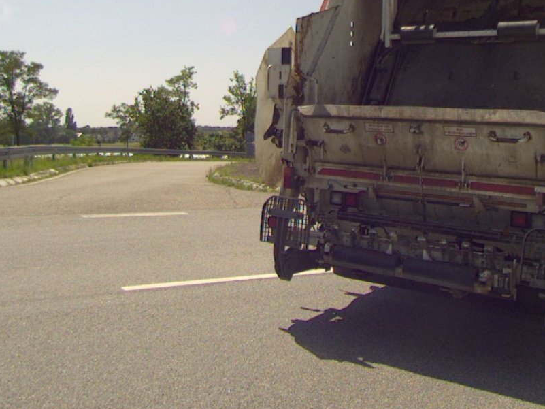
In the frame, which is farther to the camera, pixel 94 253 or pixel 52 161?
pixel 52 161

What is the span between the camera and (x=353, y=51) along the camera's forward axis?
19.5 ft

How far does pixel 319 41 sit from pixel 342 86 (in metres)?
0.48

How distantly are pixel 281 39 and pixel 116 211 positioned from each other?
5.49 meters

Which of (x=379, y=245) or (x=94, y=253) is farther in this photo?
(x=94, y=253)

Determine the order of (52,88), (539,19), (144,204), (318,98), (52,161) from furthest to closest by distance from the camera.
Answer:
(52,88)
(52,161)
(144,204)
(318,98)
(539,19)

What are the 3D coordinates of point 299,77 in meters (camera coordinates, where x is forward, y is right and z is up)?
(5.32, 0.21, 0.98)

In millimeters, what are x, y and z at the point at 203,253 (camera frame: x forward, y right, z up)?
(7292, -749, -498)

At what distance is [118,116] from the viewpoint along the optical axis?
175 feet

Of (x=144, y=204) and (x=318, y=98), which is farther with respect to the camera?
(x=144, y=204)

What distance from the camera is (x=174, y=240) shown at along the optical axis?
26.1ft

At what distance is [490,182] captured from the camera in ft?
14.1

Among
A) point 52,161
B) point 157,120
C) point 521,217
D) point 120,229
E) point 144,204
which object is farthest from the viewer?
point 157,120

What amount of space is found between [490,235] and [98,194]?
8987 mm

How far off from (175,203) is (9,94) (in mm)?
32056

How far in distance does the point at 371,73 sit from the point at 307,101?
2.62ft

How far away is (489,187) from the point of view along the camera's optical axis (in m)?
4.34

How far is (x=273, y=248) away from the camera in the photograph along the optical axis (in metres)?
5.05

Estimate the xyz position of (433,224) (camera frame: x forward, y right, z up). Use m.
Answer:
(4.78, 1.13, -0.13)

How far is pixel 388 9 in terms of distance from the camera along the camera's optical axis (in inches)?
249

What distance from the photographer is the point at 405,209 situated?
193 inches

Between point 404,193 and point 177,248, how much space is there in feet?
11.9

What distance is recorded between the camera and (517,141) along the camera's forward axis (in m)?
4.04
